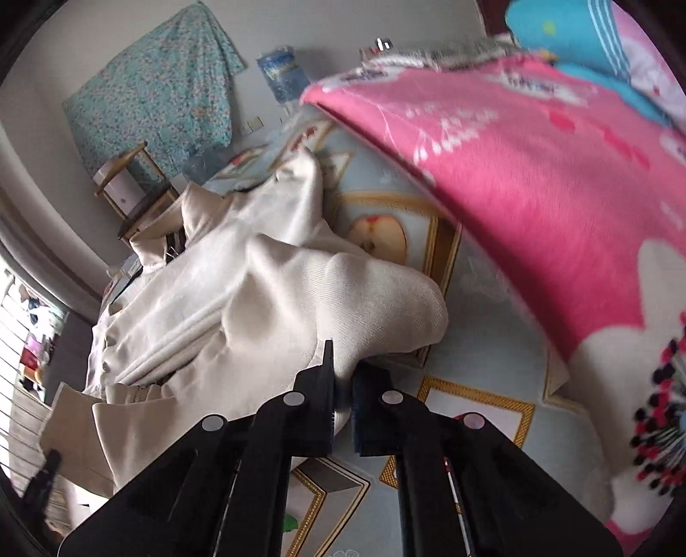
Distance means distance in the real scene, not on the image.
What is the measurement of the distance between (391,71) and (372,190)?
0.544 m

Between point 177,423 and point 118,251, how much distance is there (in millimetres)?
1807

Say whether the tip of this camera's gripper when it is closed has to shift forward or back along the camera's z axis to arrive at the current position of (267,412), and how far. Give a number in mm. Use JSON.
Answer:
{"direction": "back", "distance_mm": 59}

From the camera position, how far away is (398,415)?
0.232 ft

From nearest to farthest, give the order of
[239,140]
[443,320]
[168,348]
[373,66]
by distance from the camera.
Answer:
[443,320], [168,348], [373,66], [239,140]

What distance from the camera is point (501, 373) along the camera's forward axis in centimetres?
11.7

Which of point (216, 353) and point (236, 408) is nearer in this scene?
point (236, 408)

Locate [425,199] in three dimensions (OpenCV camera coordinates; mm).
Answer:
(73, -72, 209)

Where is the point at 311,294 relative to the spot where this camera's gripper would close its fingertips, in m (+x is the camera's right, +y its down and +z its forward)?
(-0.017, -0.031, 0.017)

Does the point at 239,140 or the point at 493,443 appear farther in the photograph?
the point at 239,140

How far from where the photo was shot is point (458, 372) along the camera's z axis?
12.9 cm

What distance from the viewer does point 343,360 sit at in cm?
10.2

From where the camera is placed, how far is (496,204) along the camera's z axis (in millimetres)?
184

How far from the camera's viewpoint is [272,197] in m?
0.298

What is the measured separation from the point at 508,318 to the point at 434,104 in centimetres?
33.1

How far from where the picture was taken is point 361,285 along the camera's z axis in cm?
12.1

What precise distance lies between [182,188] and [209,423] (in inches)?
81.33

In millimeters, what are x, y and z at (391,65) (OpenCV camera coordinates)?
(145, -608, 537)

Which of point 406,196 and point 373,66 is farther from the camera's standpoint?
point 373,66

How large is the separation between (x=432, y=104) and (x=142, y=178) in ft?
6.502

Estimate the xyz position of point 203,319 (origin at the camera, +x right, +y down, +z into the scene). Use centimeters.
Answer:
(-12.1, 3.1, 21.1)

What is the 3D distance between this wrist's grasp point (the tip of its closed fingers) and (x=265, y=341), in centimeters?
7.1

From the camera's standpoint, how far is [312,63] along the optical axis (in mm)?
1371

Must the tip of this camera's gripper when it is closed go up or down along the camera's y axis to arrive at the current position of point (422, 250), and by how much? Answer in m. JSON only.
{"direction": "up", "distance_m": 0.060}

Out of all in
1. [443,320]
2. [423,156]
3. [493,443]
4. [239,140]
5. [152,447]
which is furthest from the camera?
[239,140]

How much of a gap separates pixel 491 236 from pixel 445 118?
18.5cm

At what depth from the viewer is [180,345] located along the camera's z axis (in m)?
0.206
